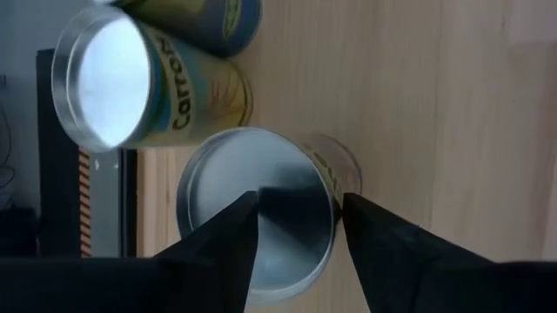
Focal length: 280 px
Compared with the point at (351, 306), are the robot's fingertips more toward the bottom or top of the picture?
Top.
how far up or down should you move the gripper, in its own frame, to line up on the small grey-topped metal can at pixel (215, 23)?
7 centimeters up.
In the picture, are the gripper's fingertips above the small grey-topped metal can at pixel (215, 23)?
Nope.
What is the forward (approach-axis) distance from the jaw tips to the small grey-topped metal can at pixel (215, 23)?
9 centimeters forward.
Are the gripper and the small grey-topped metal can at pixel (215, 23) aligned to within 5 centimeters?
nope
